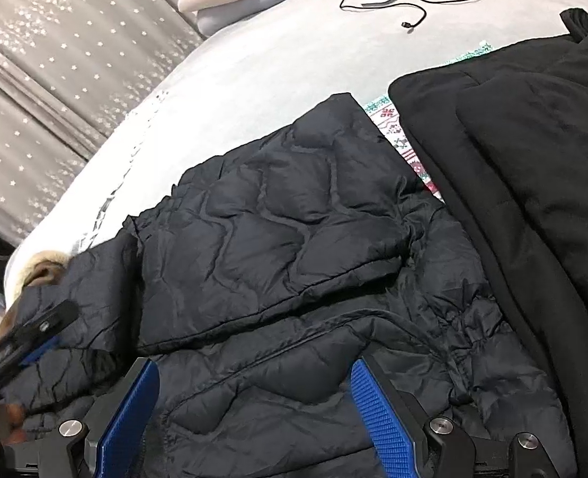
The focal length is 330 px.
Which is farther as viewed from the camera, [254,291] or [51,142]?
[51,142]

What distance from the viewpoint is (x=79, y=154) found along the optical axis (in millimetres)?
1935

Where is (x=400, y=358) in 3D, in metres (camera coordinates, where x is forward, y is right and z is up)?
(0.188, 0.068, -0.072)

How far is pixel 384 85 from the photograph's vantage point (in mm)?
416

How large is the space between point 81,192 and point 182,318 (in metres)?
0.944

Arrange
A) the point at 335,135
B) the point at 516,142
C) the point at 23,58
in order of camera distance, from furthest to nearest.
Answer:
the point at 23,58
the point at 335,135
the point at 516,142

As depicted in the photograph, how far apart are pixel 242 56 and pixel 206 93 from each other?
0.172 metres

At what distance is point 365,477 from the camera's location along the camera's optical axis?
0.483 feet

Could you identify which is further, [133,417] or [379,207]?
[379,207]

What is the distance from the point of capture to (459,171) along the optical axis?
0.216 meters

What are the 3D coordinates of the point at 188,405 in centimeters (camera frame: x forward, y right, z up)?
(22.7, -8.2, -13.2)

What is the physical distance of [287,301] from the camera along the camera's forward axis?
245mm

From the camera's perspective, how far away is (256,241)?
29.4 cm

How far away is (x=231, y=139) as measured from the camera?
53.8 cm

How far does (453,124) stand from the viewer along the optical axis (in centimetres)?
23.1

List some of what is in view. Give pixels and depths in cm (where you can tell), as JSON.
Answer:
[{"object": "dark quilted jacket", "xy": [282, 306], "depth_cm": 24.6}, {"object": "bed", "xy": [255, 46], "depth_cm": 84.4}, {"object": "black coat", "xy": [562, 232]}]

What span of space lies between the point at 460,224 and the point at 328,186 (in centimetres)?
13.3

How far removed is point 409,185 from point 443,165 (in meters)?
0.041
